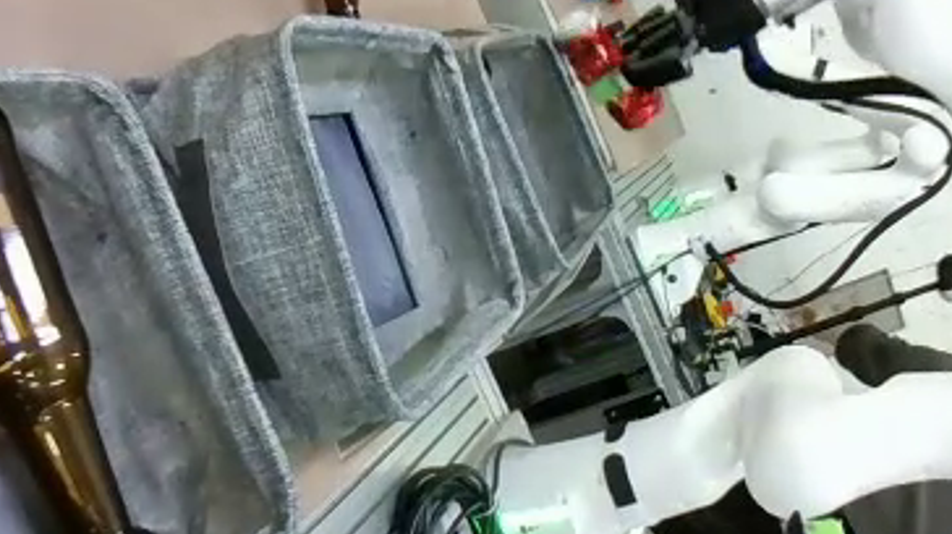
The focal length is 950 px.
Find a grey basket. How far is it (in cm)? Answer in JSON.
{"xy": [234, 113], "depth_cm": 45.4}
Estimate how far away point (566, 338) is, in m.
2.359
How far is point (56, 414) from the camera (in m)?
0.343
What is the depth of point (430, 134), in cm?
73.2
